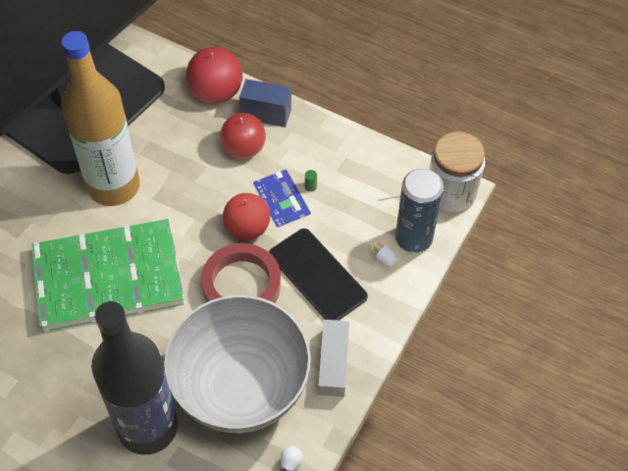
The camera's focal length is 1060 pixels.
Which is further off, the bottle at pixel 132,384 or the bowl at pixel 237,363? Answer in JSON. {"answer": "bowl"}
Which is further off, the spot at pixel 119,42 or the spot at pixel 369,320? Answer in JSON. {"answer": "spot at pixel 119,42"}
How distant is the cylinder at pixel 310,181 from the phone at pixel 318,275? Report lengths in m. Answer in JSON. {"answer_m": 0.14}
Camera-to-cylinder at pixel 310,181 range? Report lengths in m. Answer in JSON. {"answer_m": 1.49}
